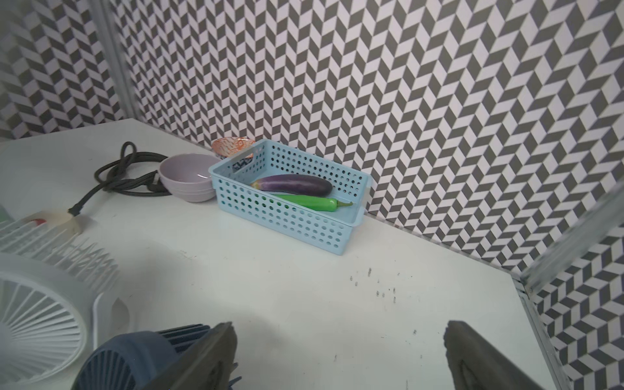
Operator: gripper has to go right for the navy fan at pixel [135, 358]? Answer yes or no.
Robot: no
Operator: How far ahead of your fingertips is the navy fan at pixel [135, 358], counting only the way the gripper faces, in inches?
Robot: 0.7 inches
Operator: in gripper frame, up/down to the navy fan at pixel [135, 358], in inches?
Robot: down: 2.1 inches
